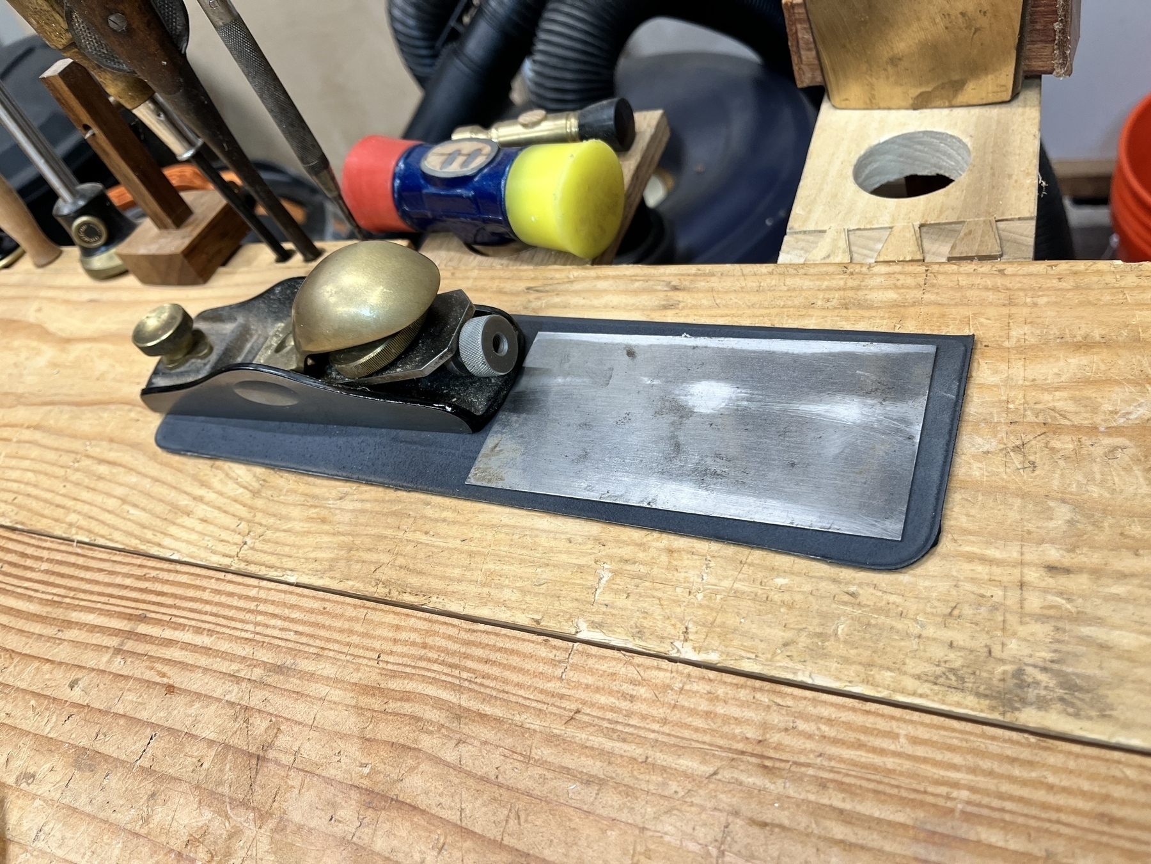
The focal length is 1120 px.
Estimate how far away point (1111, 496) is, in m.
0.328
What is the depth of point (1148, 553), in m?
0.316
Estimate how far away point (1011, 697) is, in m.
0.307
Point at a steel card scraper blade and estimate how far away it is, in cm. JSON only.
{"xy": [719, 429], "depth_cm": 37.6}
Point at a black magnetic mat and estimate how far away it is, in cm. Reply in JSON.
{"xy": [460, 454], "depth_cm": 40.7}
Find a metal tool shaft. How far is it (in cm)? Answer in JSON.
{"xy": [205, 166], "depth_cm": 47.7}
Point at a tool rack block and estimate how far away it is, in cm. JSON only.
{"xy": [929, 217], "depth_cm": 41.0}
